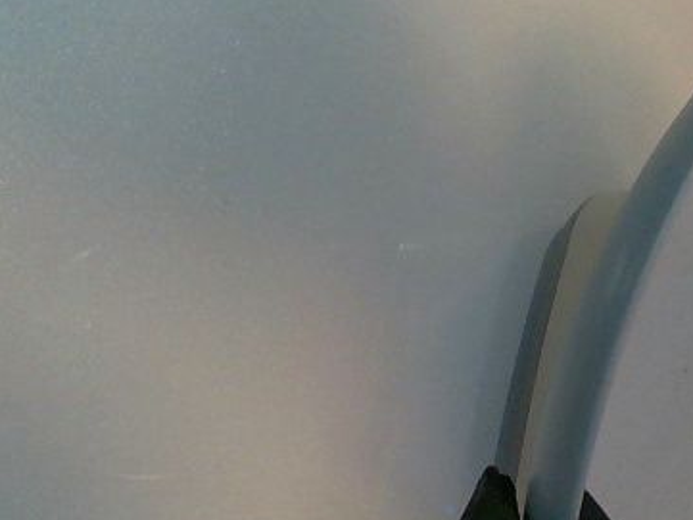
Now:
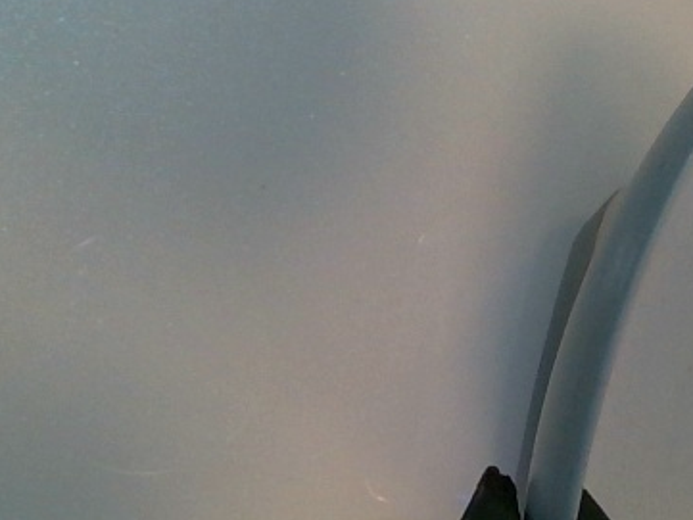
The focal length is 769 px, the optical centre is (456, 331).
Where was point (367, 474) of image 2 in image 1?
[355, 483]
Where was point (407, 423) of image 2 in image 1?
[395, 431]
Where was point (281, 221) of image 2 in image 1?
[264, 234]
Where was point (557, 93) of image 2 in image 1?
[541, 101]
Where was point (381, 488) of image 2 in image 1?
[368, 496]
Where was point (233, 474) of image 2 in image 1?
[219, 485]
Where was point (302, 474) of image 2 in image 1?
[289, 484]
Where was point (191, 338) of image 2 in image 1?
[175, 351]
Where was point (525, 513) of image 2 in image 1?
on the gripper
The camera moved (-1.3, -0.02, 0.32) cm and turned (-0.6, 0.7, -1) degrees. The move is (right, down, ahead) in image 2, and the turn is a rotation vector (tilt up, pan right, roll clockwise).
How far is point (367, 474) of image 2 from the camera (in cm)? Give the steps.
Same point in image 1: (355, 483)
Lens distortion: small
Without the rotation = (355, 483) rotated by (0.6, -0.7, 1) degrees = (343, 473)
Parallax in x = 343 - 367 = -24 px
Pixels from centre = 343 - 456 = -113 px
Depth = (focal length * move right - pixels from centre * move ahead) / parallax = (769 * (-1.3) - (-113) * 0.32) / (-24) = (-999.7 - (-36.16)) / (-24) = -963.54 / (-24) = 40.1 cm
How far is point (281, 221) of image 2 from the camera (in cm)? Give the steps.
Same point in image 1: (264, 234)
Lens distortion: small
Without the rotation = (264, 234) rotated by (0.6, -0.7, 1) degrees = (256, 222)
Parallax in x = 256 - 281 = -25 px
Pixels from centre = 256 - 456 = -200 px
Depth = (focal length * move right - pixels from centre * move ahead) / parallax = (769 * (-1.3) - (-200) * 0.32) / (-25) = (-999.7 - (-64)) / (-25) = -935.7 / (-25) = 37.4 cm
